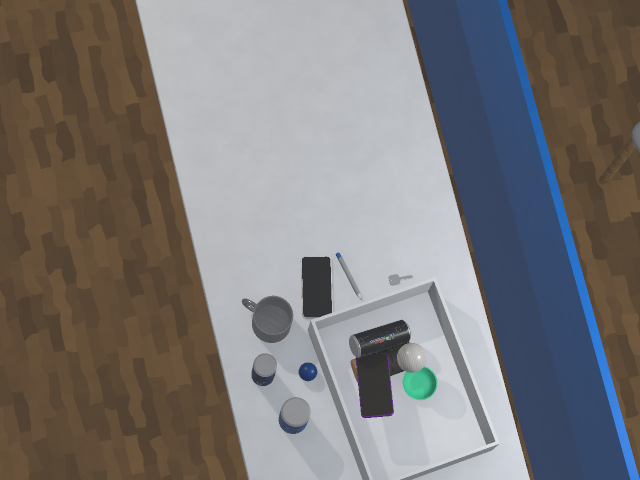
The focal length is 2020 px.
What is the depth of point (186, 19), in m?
4.783
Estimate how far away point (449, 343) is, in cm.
461.8
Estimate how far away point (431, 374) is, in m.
4.608
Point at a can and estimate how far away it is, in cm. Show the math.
Position in the image: (379, 338)
Opposite edges: (350, 347), (409, 329)
Size in the image = √((409 - 350)² + (347 - 329)²) = 62 px
Real size ≈ 14.1 cm
Distance from the camera = focal length · real size / size in the image = 2020 · 14.1 / 62 = 459.4 cm
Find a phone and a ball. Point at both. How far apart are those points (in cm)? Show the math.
Phone: at (316, 286), depth ≈ 464.6 cm
Ball: at (411, 357), depth ≈ 449.3 cm
Offset in the image plane ≈ 26.1 cm
Depth offset = 464.6 - 449.3 = 15.3 cm
Distance = √(offset in the image plane² + depth offset²) = √(26.1² + 15.3²) = 30.3 cm
